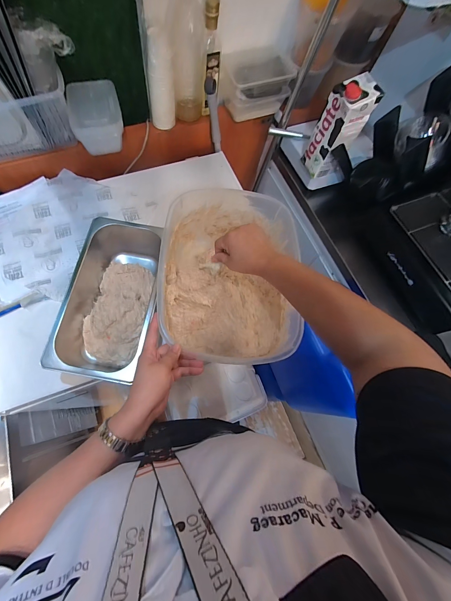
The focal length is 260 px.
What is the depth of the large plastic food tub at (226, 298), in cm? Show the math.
Edges: (229, 189), (229, 363)
True span ≈ 36.4 cm
Span in the image = 363 - 189 = 174 px
Distance from the camera = focal length * true span / span in the image = 260 * 36.4 / 174 = 54.4 cm
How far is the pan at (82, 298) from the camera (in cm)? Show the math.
Edges: (134, 222), (86, 377)
True span ≈ 33.9 cm
Span in the image = sqrt((134 - 86)^2 + (377 - 222)^2) = 162 px
Distance from the camera = focal length * true span / span in the image = 260 * 33.9 / 162 = 54.4 cm
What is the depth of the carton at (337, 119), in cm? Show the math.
Edges: (370, 74), (308, 171)
True span ≈ 27.7 cm
Span in the image = sqrt((370 - 308)^2 + (171 - 74)^2) = 115 px
Distance from the camera = focal length * true span / span in the image = 260 * 27.7 / 115 = 62.6 cm
